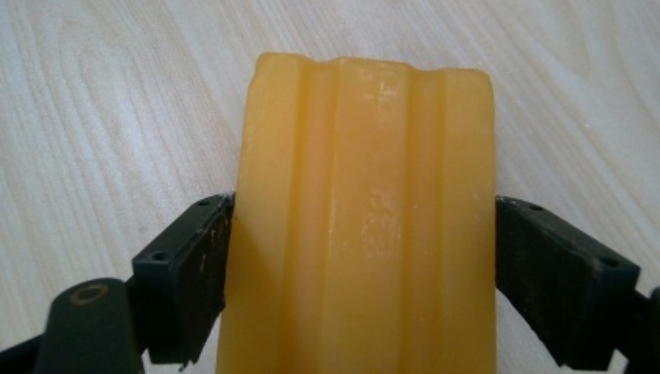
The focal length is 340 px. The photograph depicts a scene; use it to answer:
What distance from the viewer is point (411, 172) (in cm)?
7.9

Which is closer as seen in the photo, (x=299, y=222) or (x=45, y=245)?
(x=299, y=222)

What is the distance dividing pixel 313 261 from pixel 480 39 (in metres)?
0.12

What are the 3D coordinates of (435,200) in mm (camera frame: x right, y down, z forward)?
(25, 3, 79)

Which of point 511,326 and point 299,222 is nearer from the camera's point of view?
point 299,222

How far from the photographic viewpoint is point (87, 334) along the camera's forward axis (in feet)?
0.17

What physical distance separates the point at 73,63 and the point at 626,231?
0.22 m

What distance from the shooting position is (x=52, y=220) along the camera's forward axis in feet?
0.39

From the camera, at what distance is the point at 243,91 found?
128 mm

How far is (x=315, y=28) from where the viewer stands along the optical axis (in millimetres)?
132

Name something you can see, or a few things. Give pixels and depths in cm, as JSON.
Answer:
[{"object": "block", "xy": [366, 203], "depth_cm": 7.7}]

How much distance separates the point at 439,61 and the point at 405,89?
63mm

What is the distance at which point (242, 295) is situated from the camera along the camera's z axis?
0.253 ft

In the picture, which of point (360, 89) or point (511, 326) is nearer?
point (360, 89)

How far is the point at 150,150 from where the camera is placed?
0.12 meters

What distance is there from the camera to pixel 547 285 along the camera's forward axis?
0.07 meters

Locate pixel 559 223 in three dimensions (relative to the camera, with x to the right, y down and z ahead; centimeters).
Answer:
(5.2, 0.8, 7.5)

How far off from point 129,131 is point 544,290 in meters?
0.14
